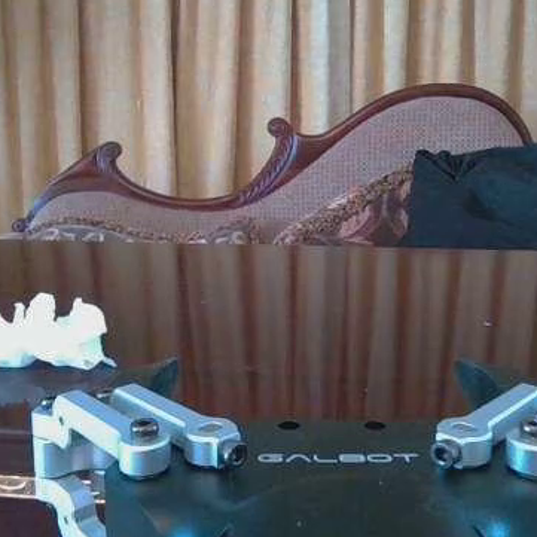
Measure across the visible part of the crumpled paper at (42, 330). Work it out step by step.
True size ≈ 4.4 cm
Opposite edges: (42, 360), (44, 293)
Size in the image = √((44 - 42)² + (360 - 293)²) = 67 px
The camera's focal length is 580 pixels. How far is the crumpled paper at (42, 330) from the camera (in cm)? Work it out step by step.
Distance = focal length · true size / size in the image = 580 · 4.4 / 67 = 38.1 cm
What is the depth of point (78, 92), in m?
2.349
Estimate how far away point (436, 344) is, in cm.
39.9
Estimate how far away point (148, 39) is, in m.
2.288
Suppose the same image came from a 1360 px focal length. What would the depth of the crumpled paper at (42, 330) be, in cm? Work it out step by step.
Distance = focal length · true size / size in the image = 1360 · 4.4 / 67 = 89.3 cm
